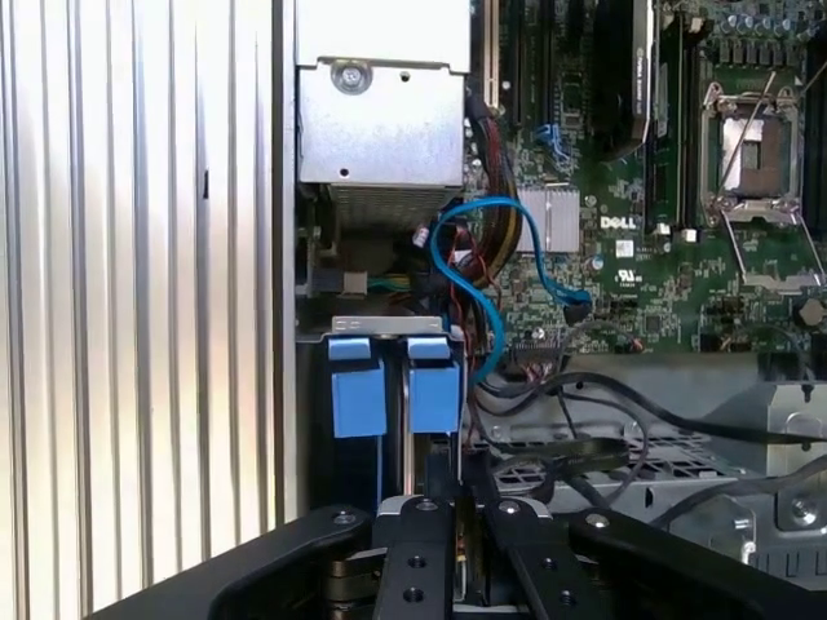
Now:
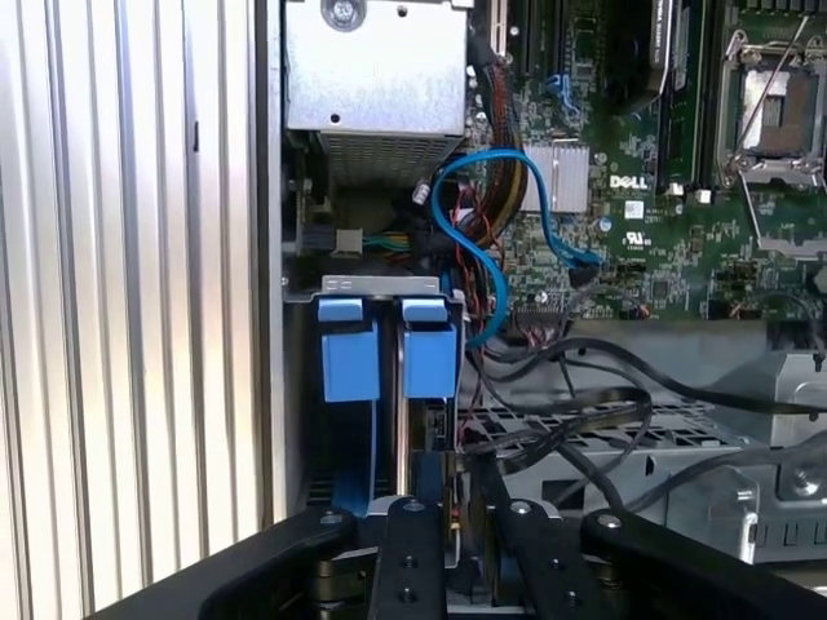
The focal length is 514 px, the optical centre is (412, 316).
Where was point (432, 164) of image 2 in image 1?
[432, 210]
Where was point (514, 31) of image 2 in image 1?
[506, 85]
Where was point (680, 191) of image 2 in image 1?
[667, 231]
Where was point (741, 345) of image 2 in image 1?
[733, 377]
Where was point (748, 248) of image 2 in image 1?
[735, 284]
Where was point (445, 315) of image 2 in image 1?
[447, 353]
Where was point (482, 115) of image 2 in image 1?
[478, 162]
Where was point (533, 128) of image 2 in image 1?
[525, 173]
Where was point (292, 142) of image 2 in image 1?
[303, 193]
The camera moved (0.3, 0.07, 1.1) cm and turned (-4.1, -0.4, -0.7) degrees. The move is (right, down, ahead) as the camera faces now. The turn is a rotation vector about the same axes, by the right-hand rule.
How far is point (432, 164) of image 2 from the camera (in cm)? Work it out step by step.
In image 1: (432, 210)
Lens distortion: small
Corrected for the turn = (432, 210) rotated by (4.1, 0.4, 0.7) degrees = (438, 171)
Disparity in y = 171 − 164 = 7 px, too small to triangulate
Estimated depth ≈ 23.2 cm
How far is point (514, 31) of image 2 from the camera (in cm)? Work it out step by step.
In image 1: (506, 85)
Lens distortion: small
Corrected for the turn = (506, 85) rotated by (4.1, 0.4, 0.7) degrees = (516, 40)
Disparity in y = 40 − 31 = 9 px, too small to triangulate
Estimated depth ≈ 30.9 cm
